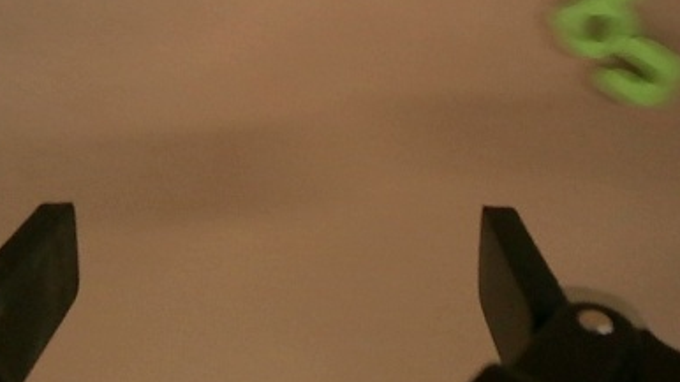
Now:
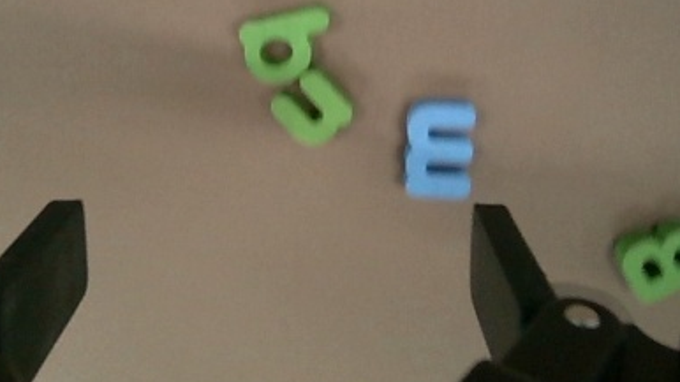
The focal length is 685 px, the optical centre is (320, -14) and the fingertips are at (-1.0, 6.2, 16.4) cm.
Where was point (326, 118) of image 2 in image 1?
[660, 77]
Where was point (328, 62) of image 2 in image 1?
[649, 23]
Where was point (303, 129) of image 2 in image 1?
[638, 92]
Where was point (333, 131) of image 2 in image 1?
[669, 86]
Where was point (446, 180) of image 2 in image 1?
out of view
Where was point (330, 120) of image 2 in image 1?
[664, 77]
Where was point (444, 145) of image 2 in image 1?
out of view
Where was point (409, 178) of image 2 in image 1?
out of view
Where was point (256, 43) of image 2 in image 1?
[573, 24]
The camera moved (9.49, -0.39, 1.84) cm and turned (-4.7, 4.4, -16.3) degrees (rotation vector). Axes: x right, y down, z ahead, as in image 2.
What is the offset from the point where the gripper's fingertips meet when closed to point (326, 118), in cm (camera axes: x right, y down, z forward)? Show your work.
Same point in image 1: (660, 77)
Lens distortion: small
With the camera's turn undone = (660, 77) rotated by (4.7, -4.4, 16.3) degrees = (564, 99)
Disparity in x = 564 - 326 = 238 px
Pixels from centre = 564 - 320 = 244 px
Depth = (focal length * move right - pixels from centre * move ahead) / disparity = (685 * 9.49 - 244 * 1.84) / 238 = (6500.65 - 448.96) / 238 = 6051.69 / 238 = 25.4 cm
Right of the camera = (x - centre x) * depth / focal length = (326 - 320) * 25.4 / 685 = 0.2 cm
Down from the camera = (y - centre y) * depth / focal length = (118 - (-14)) * 25.4 / 685 = 4.9 cm
From the fingertips = (right, down, depth) - fingertips = (0.2, 4.9, 25.4) - (-1.0, 6.2, 16.4) = (1.2, -1.3, 9.0) cm
Between the fingers? no
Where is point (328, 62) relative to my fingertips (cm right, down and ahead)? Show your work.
Same point in image 1: (649, 23)
Lens distortion: small
With the camera's turn undone = (649, 23) rotated by (4.7, -4.4, 16.3) degrees = (571, 47)
Disparity in x = 571 - 328 = 243 px
Pixels from centre = 571 - 320 = 251 px
Depth = (focal length * move right - pixels from centre * move ahead) / disparity = (685 * 9.49 - 251 * 1.84) / 243 = (6500.65 - 461.84) / 243 = 6038.81 / 243 = 24.9 cm
Right of the camera = (x - centre x) * depth / focal length = (328 - 320) * 24.9 / 685 = 0.3 cm
Down from the camera = (y - centre y) * depth / focal length = (62 - (-14)) * 24.9 / 685 = 2.8 cm
From the fingertips = (right, down, depth) - fingertips = (0.3, 2.8, 24.9) - (-1.0, 6.2, 16.4) = (1.3, -3.4, 8.5) cm
Between the fingers? no
